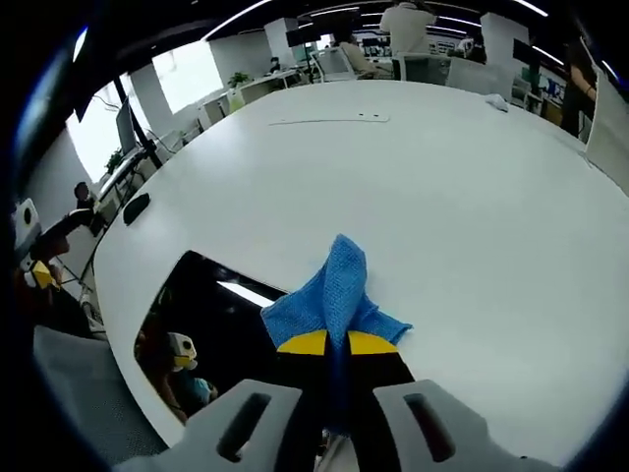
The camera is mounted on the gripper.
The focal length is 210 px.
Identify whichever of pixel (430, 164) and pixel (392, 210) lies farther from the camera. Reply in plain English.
That's pixel (430, 164).

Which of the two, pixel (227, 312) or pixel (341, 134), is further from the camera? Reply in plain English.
Pixel (341, 134) is farther.

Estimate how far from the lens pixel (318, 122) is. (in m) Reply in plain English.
Its depth is about 0.407 meters.

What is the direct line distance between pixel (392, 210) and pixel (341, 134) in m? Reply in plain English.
I get 0.217 meters.

